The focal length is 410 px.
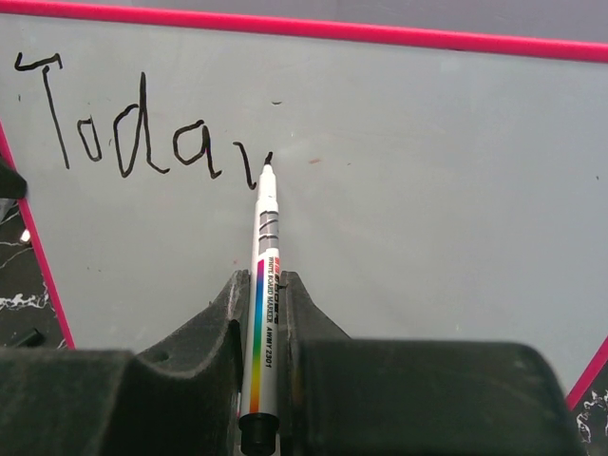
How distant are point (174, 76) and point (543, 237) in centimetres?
18.8

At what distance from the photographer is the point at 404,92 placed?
17.4 centimetres

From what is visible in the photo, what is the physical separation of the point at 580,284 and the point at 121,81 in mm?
245

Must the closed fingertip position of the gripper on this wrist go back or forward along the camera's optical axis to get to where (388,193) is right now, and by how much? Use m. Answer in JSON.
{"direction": "forward", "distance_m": 0.050}

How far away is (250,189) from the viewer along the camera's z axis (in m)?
0.213

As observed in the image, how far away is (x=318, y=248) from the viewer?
0.224 metres

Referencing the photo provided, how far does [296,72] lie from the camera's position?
0.178m

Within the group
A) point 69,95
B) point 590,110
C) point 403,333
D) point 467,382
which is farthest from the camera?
point 403,333

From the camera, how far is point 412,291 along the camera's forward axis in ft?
0.744

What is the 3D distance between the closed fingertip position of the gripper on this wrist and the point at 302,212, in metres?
0.072

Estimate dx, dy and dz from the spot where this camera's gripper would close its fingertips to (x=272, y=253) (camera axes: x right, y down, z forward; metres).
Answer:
(0.002, -0.010, 0.003)

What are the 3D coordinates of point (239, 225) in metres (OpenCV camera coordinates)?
(-0.035, -0.001, 0.226)

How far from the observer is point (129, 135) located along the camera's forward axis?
209 mm

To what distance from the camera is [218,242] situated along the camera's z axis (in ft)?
0.770

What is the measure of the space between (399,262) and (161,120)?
0.465 feet

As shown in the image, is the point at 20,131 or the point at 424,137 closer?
the point at 424,137

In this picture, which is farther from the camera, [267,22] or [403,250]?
[403,250]

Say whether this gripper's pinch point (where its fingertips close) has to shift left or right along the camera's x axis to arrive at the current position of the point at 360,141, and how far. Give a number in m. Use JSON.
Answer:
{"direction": "right", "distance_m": 0.039}

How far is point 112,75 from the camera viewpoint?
0.194 metres

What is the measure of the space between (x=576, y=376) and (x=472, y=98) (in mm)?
173

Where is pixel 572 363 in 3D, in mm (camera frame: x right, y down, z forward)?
(148, 75, 230)

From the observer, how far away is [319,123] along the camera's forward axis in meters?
0.187

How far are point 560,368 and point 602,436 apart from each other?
0.159 m

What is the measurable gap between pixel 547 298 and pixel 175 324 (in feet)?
0.738

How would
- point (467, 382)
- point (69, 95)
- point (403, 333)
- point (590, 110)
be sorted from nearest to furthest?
1. point (467, 382)
2. point (590, 110)
3. point (69, 95)
4. point (403, 333)

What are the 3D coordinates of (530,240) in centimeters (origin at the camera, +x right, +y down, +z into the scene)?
(10.7, 0.6, 19.8)

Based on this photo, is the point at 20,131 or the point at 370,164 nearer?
the point at 370,164
